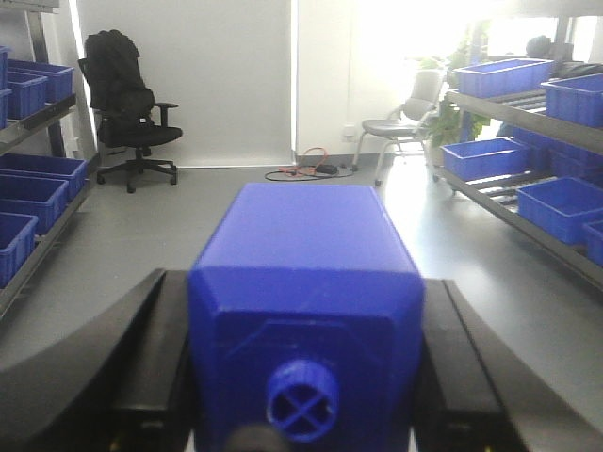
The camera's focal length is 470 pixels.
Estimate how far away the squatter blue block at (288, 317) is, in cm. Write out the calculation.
True size ≈ 4.0 cm
Edge pixels: (190, 317), (420, 317)
Size in the image = 420 - 190 = 230 px
Depth = focal length * true size / size in the image = 470 * 4.0 / 230 = 8.2 cm
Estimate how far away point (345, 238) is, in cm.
9.1
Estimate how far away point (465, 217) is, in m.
2.755
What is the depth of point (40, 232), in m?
2.131
